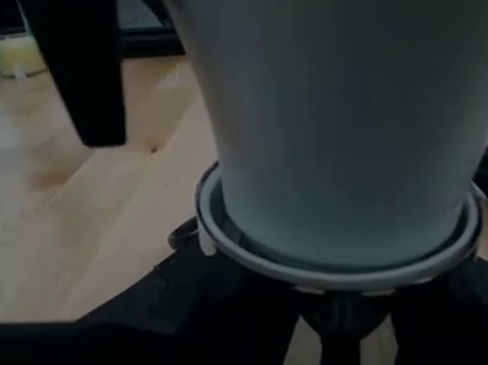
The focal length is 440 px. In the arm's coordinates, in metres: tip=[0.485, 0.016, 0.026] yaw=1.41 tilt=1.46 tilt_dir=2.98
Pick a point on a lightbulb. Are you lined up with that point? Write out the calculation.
Lightbulb: at (341, 87)
Going straight down, the gripper lands at: (312, 353)
Error right in the picture: about 0.001 m
Error up in the picture: about -0.038 m (measured in the arm's xy plane; from this camera angle, the point appears above the landing spot)
Picture right, in the arm's axes = (cos(yaw), sin(yaw)) = (cos(1.41), sin(1.41)) = (0.160, 0.987)
Picture up, in the arm's axes = (-sin(yaw), cos(yaw)) = (-0.987, 0.160)
Move = error right * picture right + error up * picture up = 0.001 * (0.160, 0.987) + (-0.038) * (-0.987, 0.160) = (0.038, -0.005) m
Goal = tip + move = (0.485, 0.016) + (0.038, -0.005) = (0.523, 0.011) m
Length of the move = sqrt(0.038^2 + (-0.005)^2) = 0.038 m
Lined up (within 0.02 m)? 0.038 >= 0.02, so no
